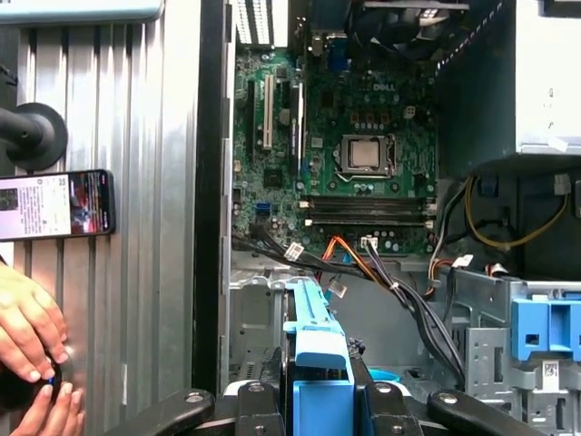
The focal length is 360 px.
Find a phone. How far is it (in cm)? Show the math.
Location: (64, 204)
Edge pixels: (54, 174), (58, 237)
Apparent span = √((58 − 54)² + (237 − 174)²) = 63 px
Physical span ≈ 7.7 cm
Distance = focal length × physical span ÷ apparent span = 360 × 7.7 ÷ 63 = 44.0 cm
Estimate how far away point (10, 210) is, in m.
0.430
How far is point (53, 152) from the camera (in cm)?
43.6
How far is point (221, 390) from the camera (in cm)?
27.4
